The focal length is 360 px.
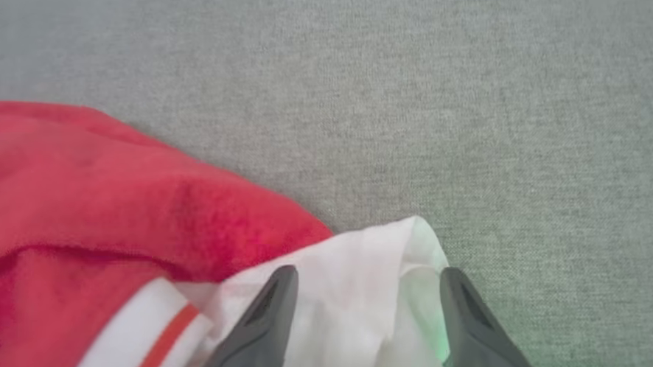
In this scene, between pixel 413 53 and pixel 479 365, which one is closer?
pixel 479 365

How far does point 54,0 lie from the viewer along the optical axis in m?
0.27

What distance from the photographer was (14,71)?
0.23m

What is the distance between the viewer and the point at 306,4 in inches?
7.89

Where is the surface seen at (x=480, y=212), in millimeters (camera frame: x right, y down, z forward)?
(57, 11, 131)

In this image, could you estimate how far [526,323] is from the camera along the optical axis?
0.368 ft

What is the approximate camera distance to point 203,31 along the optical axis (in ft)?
0.68

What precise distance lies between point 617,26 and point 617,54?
0.02 metres

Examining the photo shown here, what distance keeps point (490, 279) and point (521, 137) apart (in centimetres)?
6.0

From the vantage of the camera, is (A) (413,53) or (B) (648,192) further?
(A) (413,53)

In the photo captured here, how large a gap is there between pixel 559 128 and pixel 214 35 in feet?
0.57

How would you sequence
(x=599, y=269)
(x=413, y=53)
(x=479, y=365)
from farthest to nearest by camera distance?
(x=413, y=53) > (x=599, y=269) > (x=479, y=365)

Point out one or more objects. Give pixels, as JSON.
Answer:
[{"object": "garment", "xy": [40, 208]}]

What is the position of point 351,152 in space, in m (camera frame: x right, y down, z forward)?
(0.011, -0.013, 0.153)

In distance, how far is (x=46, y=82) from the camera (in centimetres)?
21.7

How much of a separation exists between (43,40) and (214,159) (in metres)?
0.16

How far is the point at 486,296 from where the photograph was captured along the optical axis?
11.8 centimetres

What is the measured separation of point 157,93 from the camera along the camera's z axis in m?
0.19
